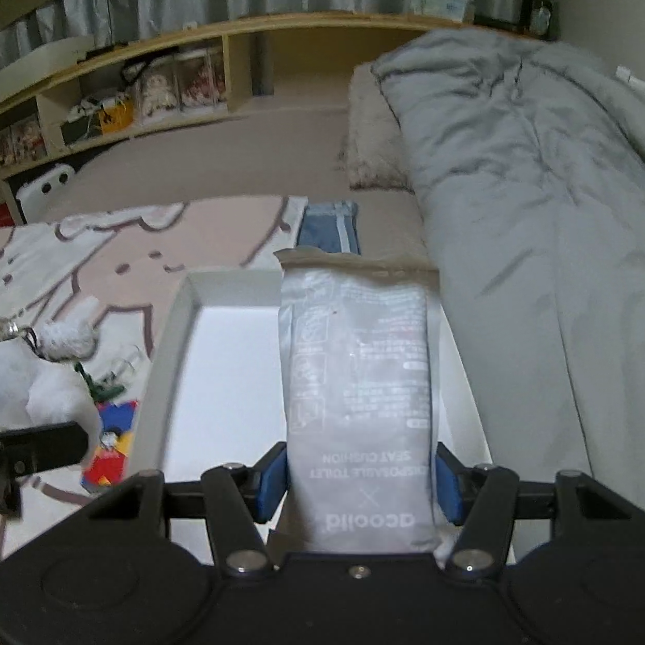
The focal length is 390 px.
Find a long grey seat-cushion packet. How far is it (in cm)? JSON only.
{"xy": [357, 378], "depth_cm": 12.4}
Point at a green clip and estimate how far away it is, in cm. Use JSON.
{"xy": [103, 385], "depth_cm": 33.9}
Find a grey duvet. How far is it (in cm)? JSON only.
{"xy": [587, 253], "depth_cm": 30.3}
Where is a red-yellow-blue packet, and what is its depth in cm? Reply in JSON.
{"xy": [113, 445], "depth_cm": 28.8}
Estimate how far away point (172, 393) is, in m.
0.33
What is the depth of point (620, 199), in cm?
36.0
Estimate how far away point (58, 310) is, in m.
0.41
